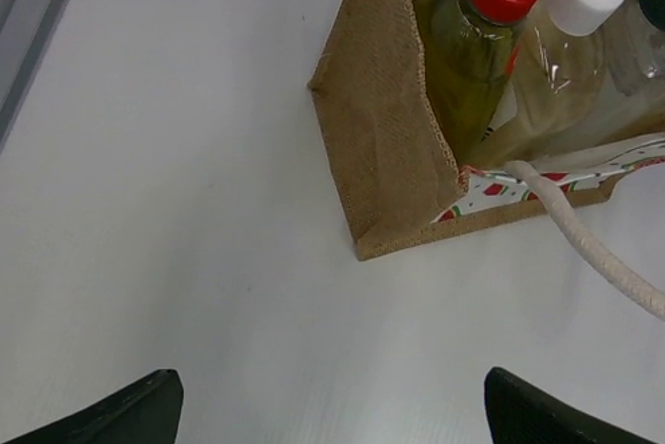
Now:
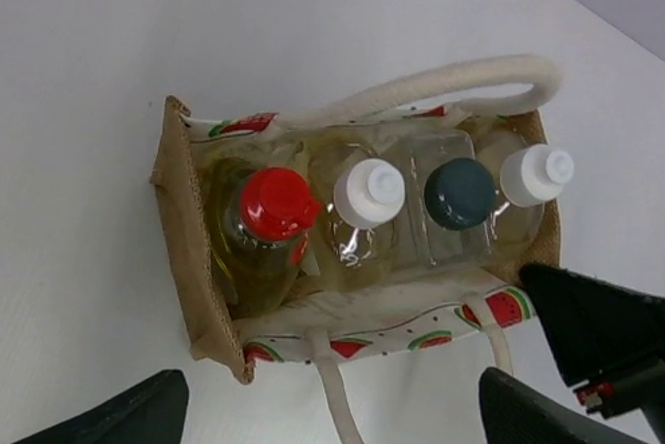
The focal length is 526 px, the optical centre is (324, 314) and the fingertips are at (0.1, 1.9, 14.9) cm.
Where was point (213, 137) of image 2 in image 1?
out of view
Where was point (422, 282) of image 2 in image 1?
[623, 124]
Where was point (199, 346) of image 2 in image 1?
[366, 241]
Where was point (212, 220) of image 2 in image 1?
[425, 25]
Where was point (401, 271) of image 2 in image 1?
[601, 112]
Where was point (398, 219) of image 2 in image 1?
[609, 31]
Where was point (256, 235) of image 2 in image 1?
[484, 12]
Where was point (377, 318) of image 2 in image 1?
[577, 163]
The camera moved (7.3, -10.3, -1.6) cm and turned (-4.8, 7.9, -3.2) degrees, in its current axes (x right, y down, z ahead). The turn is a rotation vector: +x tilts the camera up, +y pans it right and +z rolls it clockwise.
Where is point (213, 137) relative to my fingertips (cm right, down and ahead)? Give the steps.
Same point in image 1: out of view, so can't triangulate
Estimated depth: about 25.8 cm
Right of the camera = (x - centre x) * depth / focal length = (213 - 324) * 25.8 / 526 = -5.4 cm
Down from the camera = (y - centre y) * depth / focal length = (137 - 314) * 25.8 / 526 = -8.7 cm
From the fingertips = (right, down, depth) - fingertips = (-5.4, -8.7, 25.8) - (0.1, 1.9, 14.9) = (-5.5, -10.6, 10.9) cm
Would closing now pinch that exact spot? no
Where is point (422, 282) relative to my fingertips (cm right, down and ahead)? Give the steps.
Same point in image 1: (623, 124)
Lens distortion: small
Corrected for the turn = (623, 124) rotated by (4.8, -7.9, 3.2) degrees = (552, 102)
Disparity in y = 102 - 282 = -180 px
Pixels from centre = 102 - 314 = -212 px
Depth = (focal length * move down - pixels from centre * move ahead) / disparity = (526 * (-10.3) - (-212) * (-1.6)) / (-180) = (-5417.8 - 339.2) / (-180) = -5757 / (-180) = 32.0 cm
Right of the camera = (x - centre x) * depth / focal length = (422 - 324) * 32.0 / 526 = 6.0 cm
Down from the camera = (y - centre y) * depth / focal length = (282 - 314) * 32.0 / 526 = -1.9 cm
From the fingertips = (right, down, depth) - fingertips = (6.0, -1.9, 32.0) - (0.1, 1.9, 14.9) = (5.9, -3.8, 17.1) cm
Would closing now pinch that exact spot? no
